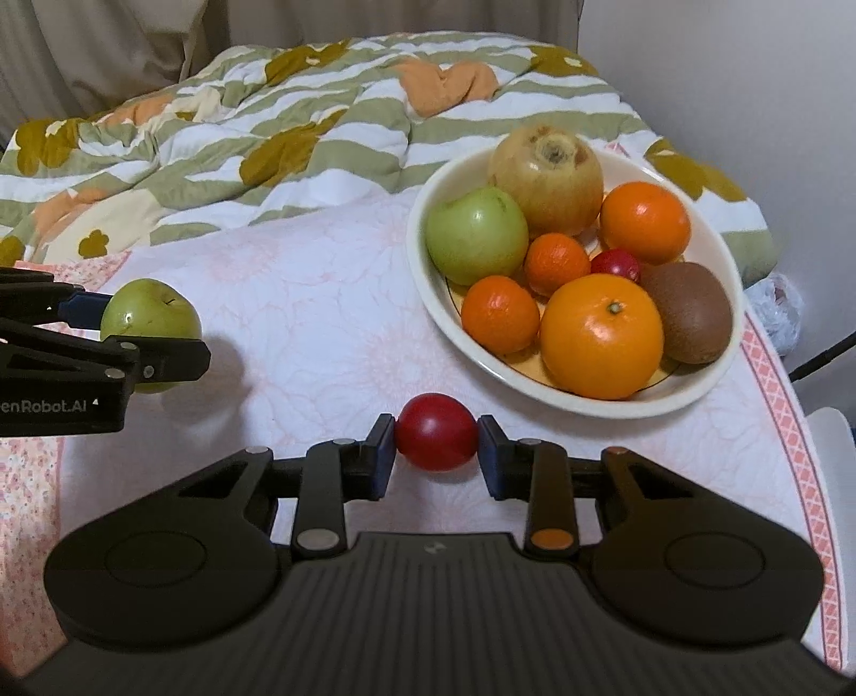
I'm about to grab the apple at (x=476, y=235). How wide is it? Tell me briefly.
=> I'd put it at 2.0 inches.
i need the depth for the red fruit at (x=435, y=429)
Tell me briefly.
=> Close to 5.2 inches.
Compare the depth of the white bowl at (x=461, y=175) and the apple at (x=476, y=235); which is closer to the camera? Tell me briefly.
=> The apple is closer.
